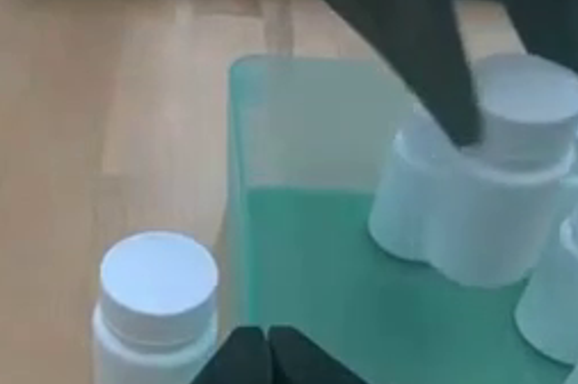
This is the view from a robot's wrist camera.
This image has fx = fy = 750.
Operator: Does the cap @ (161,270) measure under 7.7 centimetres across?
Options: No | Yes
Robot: Yes
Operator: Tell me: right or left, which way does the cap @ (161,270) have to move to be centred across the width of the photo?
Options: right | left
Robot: right
